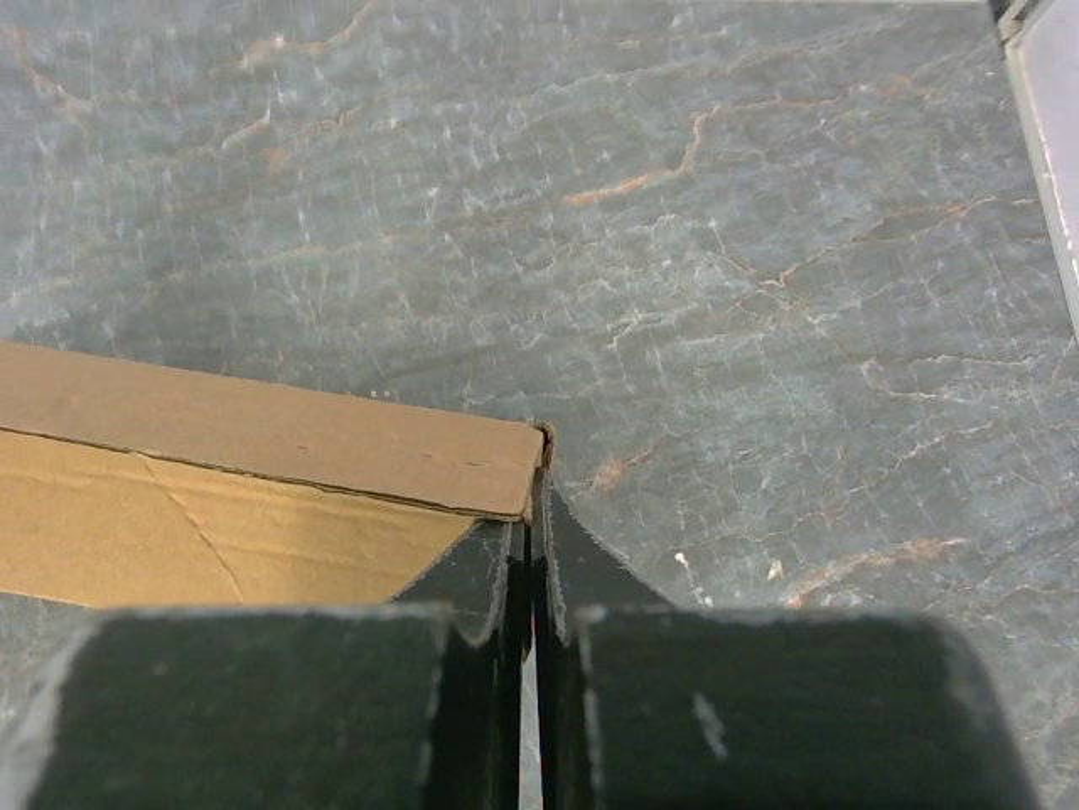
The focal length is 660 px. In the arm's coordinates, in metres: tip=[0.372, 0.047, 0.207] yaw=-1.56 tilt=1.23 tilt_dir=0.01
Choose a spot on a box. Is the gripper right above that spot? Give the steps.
Box: pixel (159, 485)
Spot straight below the gripper: (534, 573)
Offset right in the image ≈ -0.087 m
Offset up in the image ≈ 0.003 m
Image right, in the arm's axes = (cos(yaw), sin(yaw)) = (cos(-1.56), sin(-1.56)) = (0.011, -1.000)
Image up, in the arm's axes = (-sin(yaw), cos(yaw)) = (1.000, 0.011)
Move = offset right × image right + offset up × image up = -0.087 × (0.011, -1.000) + 0.003 × (1.000, 0.011) = (0.002, 0.087) m
New position = tip + move = (0.372, 0.047) + (0.002, 0.087) = (0.374, 0.134) m
Length of the move = √(0.002² + 0.087²) = 0.087 m
Lined up (within 0.02 m)? 0.087 ≥ 0.02, so no
